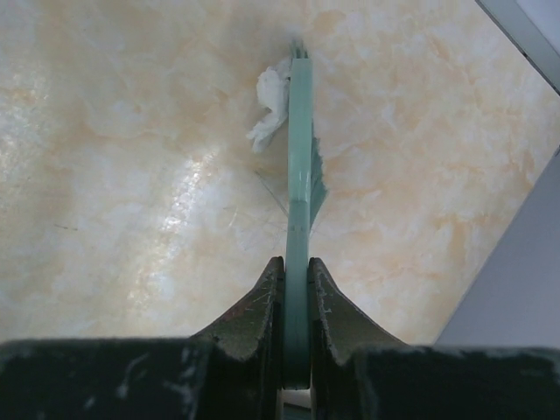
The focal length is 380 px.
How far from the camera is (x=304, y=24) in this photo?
24.2cm

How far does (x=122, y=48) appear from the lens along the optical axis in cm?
21.6

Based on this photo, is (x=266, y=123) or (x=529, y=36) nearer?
(x=266, y=123)

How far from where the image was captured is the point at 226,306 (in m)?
0.30

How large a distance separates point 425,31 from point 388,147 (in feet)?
0.29

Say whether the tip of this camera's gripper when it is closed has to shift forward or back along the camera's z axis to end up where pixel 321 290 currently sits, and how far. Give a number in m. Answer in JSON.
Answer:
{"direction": "back", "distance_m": 0.043}

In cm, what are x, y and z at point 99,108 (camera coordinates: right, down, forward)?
(-10.3, -5.8, 22.4)

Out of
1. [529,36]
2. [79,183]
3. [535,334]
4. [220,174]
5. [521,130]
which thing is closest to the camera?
[79,183]

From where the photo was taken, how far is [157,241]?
0.862 feet

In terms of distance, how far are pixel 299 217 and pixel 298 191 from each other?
0.01m

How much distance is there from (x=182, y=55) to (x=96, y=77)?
0.159 feet

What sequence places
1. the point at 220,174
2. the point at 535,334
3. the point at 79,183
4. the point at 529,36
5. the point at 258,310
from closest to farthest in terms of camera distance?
the point at 258,310, the point at 79,183, the point at 220,174, the point at 529,36, the point at 535,334

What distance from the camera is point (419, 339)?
394 millimetres

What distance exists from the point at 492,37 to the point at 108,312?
1.174 ft

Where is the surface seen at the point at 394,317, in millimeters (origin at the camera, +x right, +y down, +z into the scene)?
(114, 107, 368)

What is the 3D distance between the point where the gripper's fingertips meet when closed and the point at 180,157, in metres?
0.13

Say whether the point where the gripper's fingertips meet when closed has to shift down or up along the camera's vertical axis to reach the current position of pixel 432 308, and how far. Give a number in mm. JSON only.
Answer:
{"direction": "down", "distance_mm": 82}

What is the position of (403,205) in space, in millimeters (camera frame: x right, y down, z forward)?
(108, -4, 321)

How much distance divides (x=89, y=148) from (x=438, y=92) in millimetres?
253

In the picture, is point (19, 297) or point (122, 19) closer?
point (122, 19)

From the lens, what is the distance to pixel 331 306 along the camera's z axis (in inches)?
3.71

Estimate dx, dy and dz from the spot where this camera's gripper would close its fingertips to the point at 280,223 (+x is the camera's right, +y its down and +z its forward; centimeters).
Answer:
(-0.7, -1.1, 14.0)

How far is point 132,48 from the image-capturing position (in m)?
0.22

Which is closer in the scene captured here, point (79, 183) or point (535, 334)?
point (79, 183)

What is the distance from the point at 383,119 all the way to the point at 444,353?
10.77 inches

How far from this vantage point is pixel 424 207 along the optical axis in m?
0.33

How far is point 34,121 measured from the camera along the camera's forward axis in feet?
0.71
